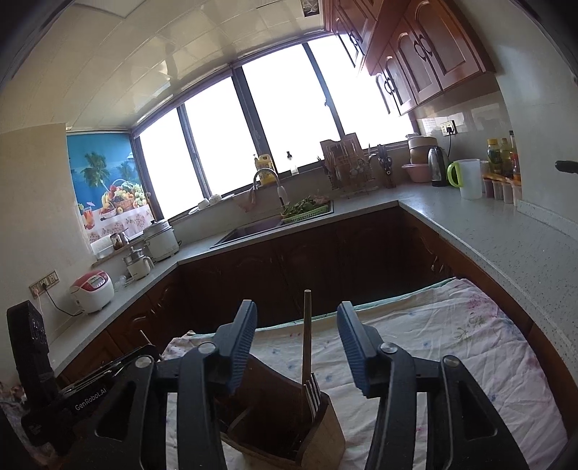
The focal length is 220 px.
Which is farther away in this picture, point (132, 202) or point (287, 238)? Reply in plain English. Point (132, 202), I'd say.
What's the z-distance of point (271, 259) from the camera, in m? Reply in plain English. It's 1.25m away.
Camera distance of point (336, 86), in m? Reply in plain English. About 1.46m from the camera.
What distance is there between point (287, 238) and point (271, 259), in m? Reply in plain English. approx 0.16m
which one closer to camera, point (333, 173) or point (330, 131)? Reply in plain English. Point (333, 173) is nearer the lens.
Distance of point (210, 81) relative to point (330, 131), in m? Reply in plain English. Straight line: 1.21m.
Tell me how far into the scene point (210, 81) sits, measured from the camera. Use m. Reply in plain English. Its depth is about 1.52m.
